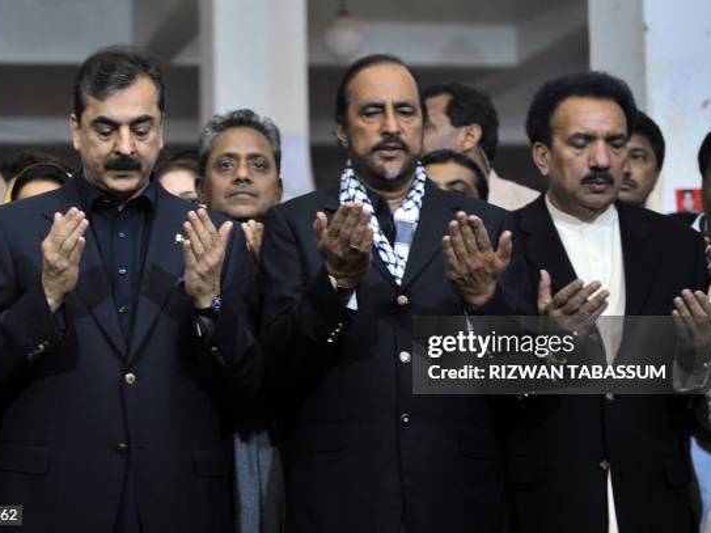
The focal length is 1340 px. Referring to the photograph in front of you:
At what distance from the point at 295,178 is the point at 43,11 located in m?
6.27

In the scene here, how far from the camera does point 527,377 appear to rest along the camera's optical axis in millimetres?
3468

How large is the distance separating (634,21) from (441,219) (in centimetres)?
237

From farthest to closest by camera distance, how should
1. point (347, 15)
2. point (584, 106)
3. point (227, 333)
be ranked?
point (347, 15)
point (584, 106)
point (227, 333)

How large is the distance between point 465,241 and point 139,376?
85 cm

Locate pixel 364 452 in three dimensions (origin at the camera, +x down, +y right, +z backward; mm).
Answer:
(463, 23, -3346)

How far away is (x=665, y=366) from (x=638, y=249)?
35 cm

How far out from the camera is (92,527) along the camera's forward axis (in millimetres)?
3142

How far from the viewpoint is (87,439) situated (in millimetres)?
3190

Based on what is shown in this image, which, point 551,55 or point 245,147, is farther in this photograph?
point 551,55

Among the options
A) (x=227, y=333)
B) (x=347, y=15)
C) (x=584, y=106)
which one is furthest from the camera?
(x=347, y=15)

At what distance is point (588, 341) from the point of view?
3.50 m

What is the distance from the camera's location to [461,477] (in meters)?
3.37

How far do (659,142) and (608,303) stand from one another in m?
1.49

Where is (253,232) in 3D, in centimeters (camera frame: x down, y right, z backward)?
(-10, -30, -390)

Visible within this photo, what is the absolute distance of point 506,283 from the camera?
354cm

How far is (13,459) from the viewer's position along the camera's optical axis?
10.4 feet

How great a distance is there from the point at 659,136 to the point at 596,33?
103cm

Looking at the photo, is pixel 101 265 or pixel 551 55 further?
pixel 551 55

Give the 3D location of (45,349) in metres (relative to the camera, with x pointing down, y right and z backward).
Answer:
(0.19, -0.72, -3.11)

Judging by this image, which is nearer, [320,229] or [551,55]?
[320,229]

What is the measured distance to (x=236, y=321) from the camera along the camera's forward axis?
3.18m

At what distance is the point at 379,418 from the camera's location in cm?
336
